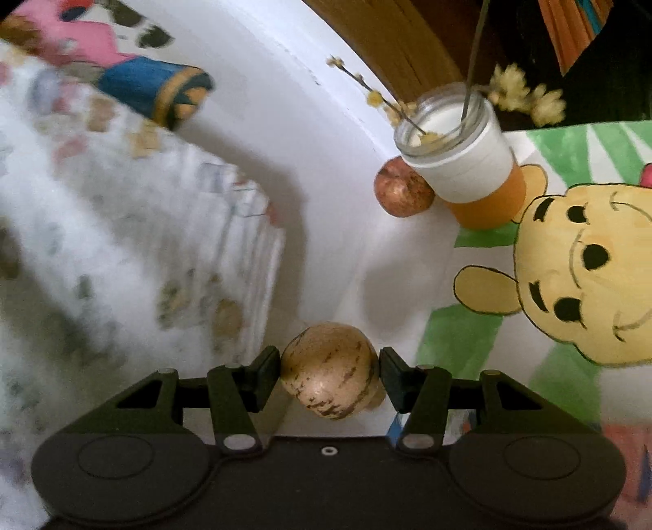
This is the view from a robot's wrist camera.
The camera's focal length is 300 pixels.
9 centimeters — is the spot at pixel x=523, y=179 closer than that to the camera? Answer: no
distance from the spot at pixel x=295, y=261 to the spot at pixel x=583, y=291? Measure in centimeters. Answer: approx. 25.3 centimeters
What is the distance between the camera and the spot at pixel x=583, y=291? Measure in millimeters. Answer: approx. 161 millimeters
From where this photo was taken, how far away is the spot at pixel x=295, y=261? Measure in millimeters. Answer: approx. 293 millimeters
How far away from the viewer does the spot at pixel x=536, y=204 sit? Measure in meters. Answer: approx. 0.215 meters
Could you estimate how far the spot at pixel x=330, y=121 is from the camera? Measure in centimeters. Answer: approx. 30.2 centimeters
